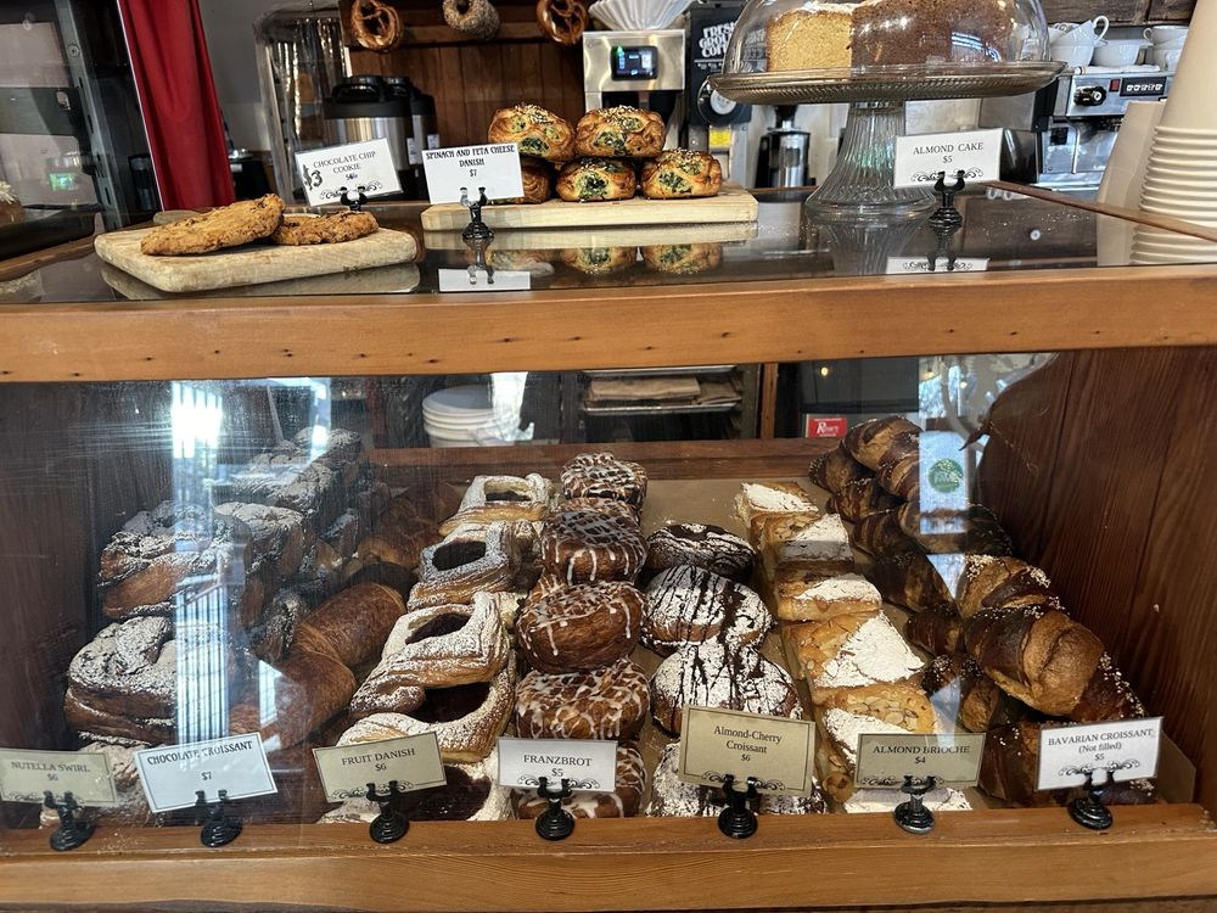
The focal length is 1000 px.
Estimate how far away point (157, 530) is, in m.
0.905
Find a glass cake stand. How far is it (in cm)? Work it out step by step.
Position in the image: (880, 119)
Opposite edges: (719, 93), (1060, 71)
Apparent span = sqrt((1060 - 719)^2 + (93 - 71)^2) = 342 px
Physical span ≈ 29.3 cm
Distance from the camera = focal length * physical span / apparent span = 1000 * 29.3 / 342 = 85.7 cm
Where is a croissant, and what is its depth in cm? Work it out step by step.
Position in the image: (1049, 662)
Opposite edges: (970, 620), (1140, 712)
Apparent span = sqrt((1140 - 970)^2 + (712 - 620)^2) = 193 px
Physical span ≈ 15.4 cm
Distance from the camera = focal length * physical span / apparent span = 1000 * 15.4 / 193 = 79.8 cm
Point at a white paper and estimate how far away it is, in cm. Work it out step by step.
Position in the image: (205, 771)
Opposite edges: (140, 778), (269, 763)
Apparent span = sqrt((269 - 140)^2 + (778 - 763)^2) = 130 px
Physical span ≈ 9.3 cm
Distance from the camera = focal length * physical span / apparent span = 1000 * 9.3 / 130 = 71.5 cm
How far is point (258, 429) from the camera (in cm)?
91.8
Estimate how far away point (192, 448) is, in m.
0.906
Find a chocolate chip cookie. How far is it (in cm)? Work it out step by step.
Position in the image: (217, 228)
Opposite edges: (140, 248), (282, 211)
Apparent span = sqrt((282 - 140)^2 + (248 - 211)^2) = 147 px
Physical span ≈ 10.2 cm
Distance from the camera = focal length * physical span / apparent span = 1000 * 10.2 / 147 = 69.4 cm
